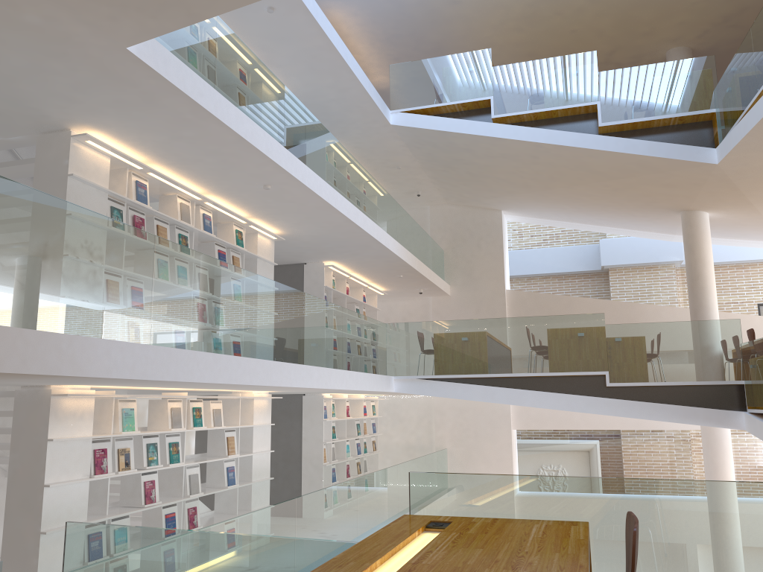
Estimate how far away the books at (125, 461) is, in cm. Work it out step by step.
Edges: (123, 448), (124, 471)
Physical span ≈ 19.8 cm
Apparent span = √((124 − 123)² + (471 − 448)²) = 23 px
Focal length ≈ 660 px
Depth = focal length × physical span ÷ apparent span = 660 × 19.8 ÷ 23 = 568.2 cm
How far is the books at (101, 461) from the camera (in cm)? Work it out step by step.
Edges: (100, 448), (100, 474)
Physical span ≈ 21.6 cm
Apparent span = 474 − 448 = 26 px
Depth = focal length × physical span ÷ apparent span = 660 × 21.6 ÷ 26 = 548.3 cm
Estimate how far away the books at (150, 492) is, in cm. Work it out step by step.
Edges: (149, 480), (150, 504)
Physical span ≈ 22.0 cm
Apparent span = √((150 − 149)² + (504 − 480)²) = 24 px
Depth = focal length × physical span ÷ apparent span = 660 × 22.0 ÷ 24 = 605.0 cm
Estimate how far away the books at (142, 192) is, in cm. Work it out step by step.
Edges: (141, 181), (142, 203)
Physical span ≈ 20.0 cm
Apparent span = √((142 − 141)² + (203 − 181)²) = 22 px
Depth = focal length × physical span ÷ apparent span = 660 × 20.0 ÷ 22 = 600.0 cm
